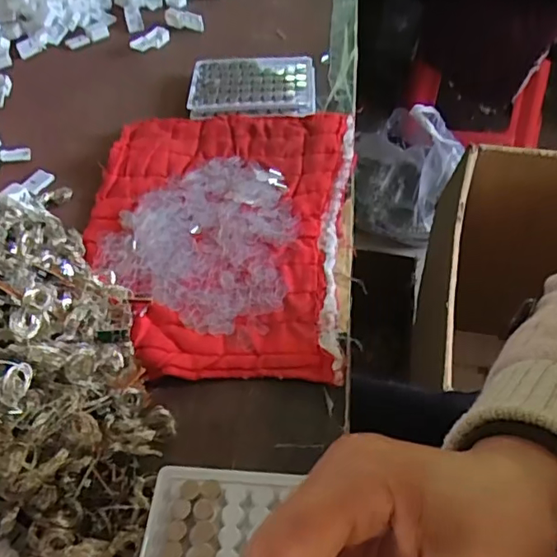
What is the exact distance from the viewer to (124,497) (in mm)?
328

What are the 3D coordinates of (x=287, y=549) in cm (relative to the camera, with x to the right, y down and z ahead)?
(0.3, 8.0, 16.6)

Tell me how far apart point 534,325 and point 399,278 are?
729 millimetres

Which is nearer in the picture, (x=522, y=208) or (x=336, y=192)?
(x=336, y=192)

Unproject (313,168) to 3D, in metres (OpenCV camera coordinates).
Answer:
(0.032, -0.102, 0.521)

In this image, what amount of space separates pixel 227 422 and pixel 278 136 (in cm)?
30.2

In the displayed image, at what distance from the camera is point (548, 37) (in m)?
1.25

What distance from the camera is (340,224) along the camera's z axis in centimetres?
48.0

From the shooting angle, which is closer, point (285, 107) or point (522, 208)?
point (285, 107)

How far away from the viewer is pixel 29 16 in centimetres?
72.9

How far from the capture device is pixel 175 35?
736 mm

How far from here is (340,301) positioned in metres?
0.43

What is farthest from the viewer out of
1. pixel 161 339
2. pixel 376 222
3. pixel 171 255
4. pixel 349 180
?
pixel 376 222

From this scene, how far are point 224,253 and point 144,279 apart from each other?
6.7 cm

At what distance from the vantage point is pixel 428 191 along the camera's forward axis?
132.0 centimetres

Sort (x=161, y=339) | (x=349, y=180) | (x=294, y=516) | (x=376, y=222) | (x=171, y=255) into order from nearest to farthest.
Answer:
(x=294, y=516) → (x=161, y=339) → (x=171, y=255) → (x=349, y=180) → (x=376, y=222)

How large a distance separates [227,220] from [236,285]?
68mm

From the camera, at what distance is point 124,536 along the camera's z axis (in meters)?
0.32

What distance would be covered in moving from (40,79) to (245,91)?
0.28m

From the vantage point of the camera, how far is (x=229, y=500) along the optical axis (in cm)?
32.1

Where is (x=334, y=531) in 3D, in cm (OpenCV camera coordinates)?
(1.7, 7.7, 17.0)

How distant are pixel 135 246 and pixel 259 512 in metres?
0.24

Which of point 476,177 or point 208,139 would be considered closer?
point 208,139
